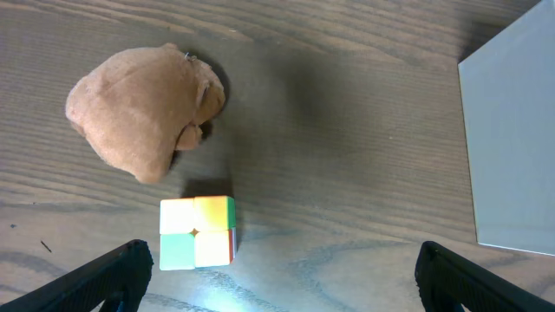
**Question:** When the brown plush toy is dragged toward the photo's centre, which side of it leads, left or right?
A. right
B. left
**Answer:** A. right

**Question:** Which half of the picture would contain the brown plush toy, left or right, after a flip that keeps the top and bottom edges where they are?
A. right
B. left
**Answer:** A. right

